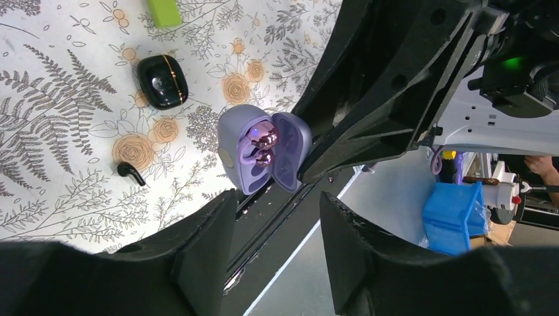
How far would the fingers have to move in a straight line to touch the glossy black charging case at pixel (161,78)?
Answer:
I estimate 7.9 inches.
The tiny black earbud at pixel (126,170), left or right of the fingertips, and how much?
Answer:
5.8 inches to the left, more or less.
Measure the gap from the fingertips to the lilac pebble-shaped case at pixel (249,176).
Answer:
The gap is 1.4 inches.
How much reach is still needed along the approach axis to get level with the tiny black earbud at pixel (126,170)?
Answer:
3.4 inches ahead.
